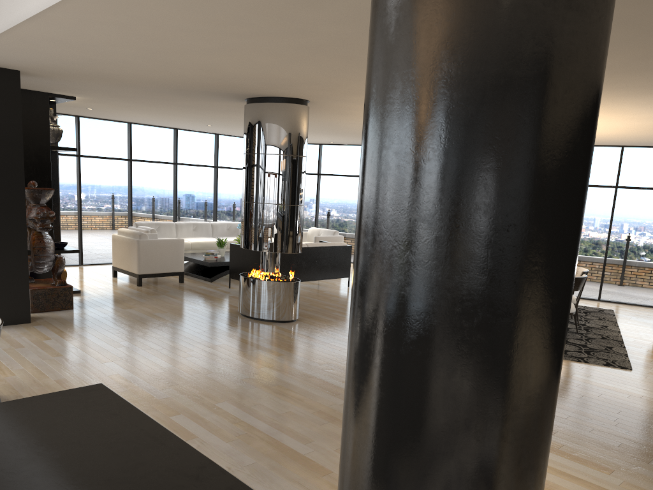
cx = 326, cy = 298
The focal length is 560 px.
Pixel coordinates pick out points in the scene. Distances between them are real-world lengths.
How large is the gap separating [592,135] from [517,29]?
49 cm

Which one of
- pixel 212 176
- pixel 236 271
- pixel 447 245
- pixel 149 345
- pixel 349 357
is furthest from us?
pixel 212 176

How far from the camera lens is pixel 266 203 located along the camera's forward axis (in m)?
6.90

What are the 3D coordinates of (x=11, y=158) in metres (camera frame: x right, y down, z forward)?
(-3.37, -1.50, 6.02)

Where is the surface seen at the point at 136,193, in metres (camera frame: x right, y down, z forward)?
(-3.80, -2.11, 11.24)

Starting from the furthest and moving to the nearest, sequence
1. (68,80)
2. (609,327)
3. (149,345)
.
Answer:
(609,327), (68,80), (149,345)

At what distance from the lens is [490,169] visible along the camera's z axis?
1945 mm

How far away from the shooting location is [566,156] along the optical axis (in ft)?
6.53

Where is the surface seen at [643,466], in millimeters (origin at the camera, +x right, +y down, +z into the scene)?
(2149, 1131, 3812)

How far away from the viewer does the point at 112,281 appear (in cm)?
933

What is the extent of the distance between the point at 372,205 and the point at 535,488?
1325 millimetres

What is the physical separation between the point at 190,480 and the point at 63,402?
0.60m

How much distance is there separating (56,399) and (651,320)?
920cm

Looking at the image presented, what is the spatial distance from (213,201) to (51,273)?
512 centimetres

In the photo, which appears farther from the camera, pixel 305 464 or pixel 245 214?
pixel 245 214

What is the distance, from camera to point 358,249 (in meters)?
2.24

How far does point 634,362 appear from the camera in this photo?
632 cm

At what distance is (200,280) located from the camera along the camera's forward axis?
9883 millimetres

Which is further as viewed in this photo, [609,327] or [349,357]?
[609,327]

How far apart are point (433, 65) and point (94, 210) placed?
33.0ft

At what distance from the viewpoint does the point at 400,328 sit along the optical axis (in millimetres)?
2120

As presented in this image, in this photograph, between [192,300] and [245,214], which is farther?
[192,300]

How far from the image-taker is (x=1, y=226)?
6.07 metres
